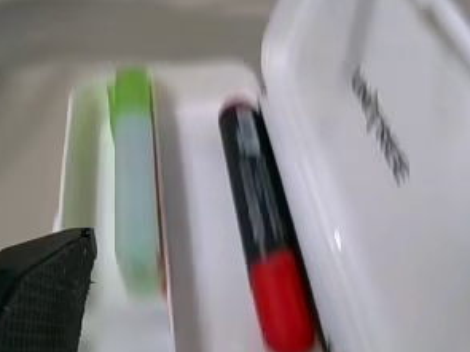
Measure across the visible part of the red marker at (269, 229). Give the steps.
Physical span ≈ 1.9 cm
Edge pixels: (241, 236), (291, 225)
Apparent span = √((291 - 241)² + (236 - 225)²) = 51 px
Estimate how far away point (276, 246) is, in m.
0.22
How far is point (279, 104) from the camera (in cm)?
27.7
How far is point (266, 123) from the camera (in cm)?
28.2
